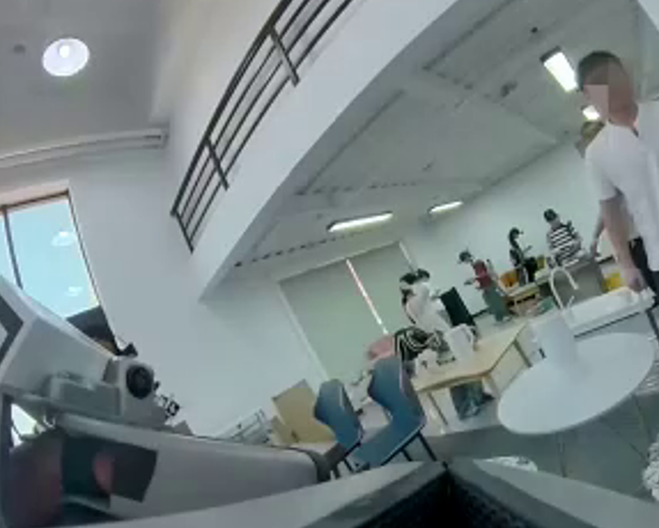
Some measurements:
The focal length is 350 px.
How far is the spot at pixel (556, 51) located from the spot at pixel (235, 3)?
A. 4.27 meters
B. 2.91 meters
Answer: B
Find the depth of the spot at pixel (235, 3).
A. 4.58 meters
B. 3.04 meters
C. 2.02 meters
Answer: B
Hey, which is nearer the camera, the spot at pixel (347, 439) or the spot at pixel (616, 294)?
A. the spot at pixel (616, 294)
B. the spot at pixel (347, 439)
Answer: A
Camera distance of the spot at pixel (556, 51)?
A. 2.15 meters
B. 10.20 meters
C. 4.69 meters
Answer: A
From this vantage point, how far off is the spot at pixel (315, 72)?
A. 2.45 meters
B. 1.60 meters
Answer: A
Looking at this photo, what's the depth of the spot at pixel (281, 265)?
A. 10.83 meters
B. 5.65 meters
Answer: B
